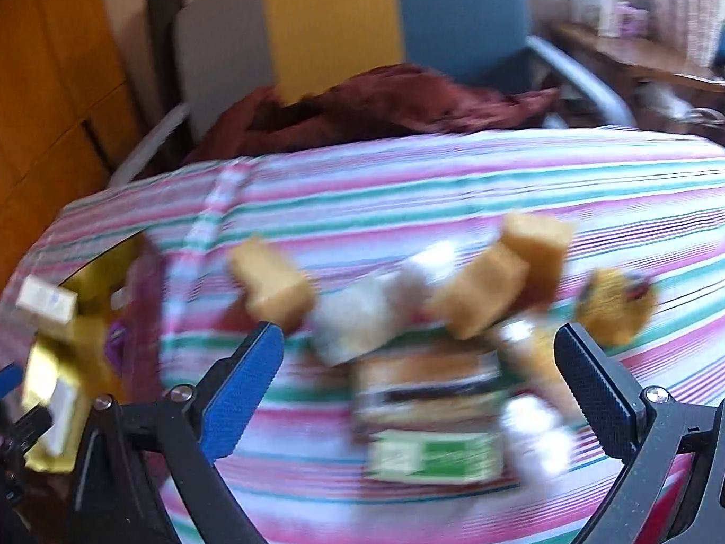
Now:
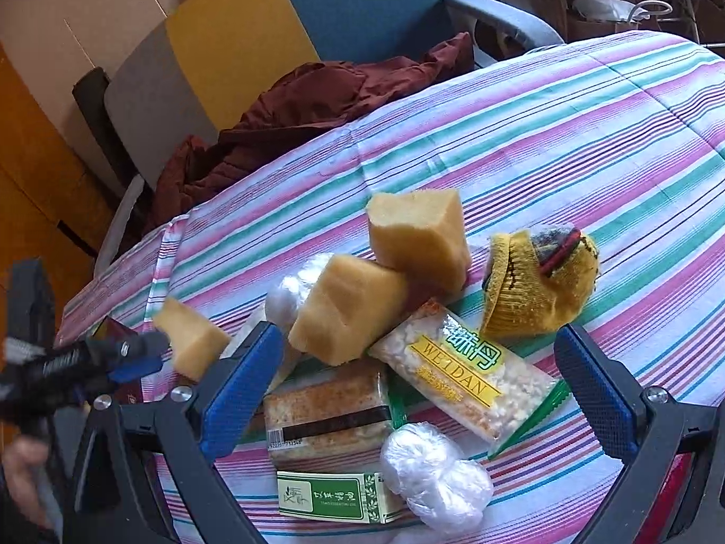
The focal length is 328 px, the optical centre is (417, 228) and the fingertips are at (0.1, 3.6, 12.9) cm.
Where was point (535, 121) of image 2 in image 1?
[613, 189]
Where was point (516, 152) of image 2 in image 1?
[595, 209]
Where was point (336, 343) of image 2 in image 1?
[474, 320]
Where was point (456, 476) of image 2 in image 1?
[555, 442]
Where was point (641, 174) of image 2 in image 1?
[683, 253]
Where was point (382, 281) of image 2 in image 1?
[515, 279]
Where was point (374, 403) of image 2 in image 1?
[484, 377]
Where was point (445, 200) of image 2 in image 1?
[568, 231]
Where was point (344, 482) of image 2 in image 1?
[454, 442]
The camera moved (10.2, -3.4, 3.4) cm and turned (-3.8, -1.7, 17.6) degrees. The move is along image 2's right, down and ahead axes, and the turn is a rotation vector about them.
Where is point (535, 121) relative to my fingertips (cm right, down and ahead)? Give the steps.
Match in image 1: (613, 189)
Lens distortion: too large to triangulate
Depth ≈ 30.0 cm
Right of the camera ≈ 11.7 cm
Down from the camera ≈ -10.7 cm
Offset = (right, down, depth) - fingertips = (11.7, -10.7, 30.0) - (0.1, 3.6, 12.9) = (11.6, -14.3, 17.1) cm
Would closing now pinch that exact spot? no
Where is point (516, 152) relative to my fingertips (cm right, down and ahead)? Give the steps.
Match in image 1: (595, 209)
Lens distortion: too large to triangulate
Depth ≈ 28.3 cm
Right of the camera ≈ 9.0 cm
Down from the camera ≈ -6.9 cm
Offset = (right, down, depth) - fingertips = (9.0, -6.9, 28.3) - (0.1, 3.6, 12.9) = (8.9, -10.5, 15.4) cm
Would closing now pinch that exact spot? no
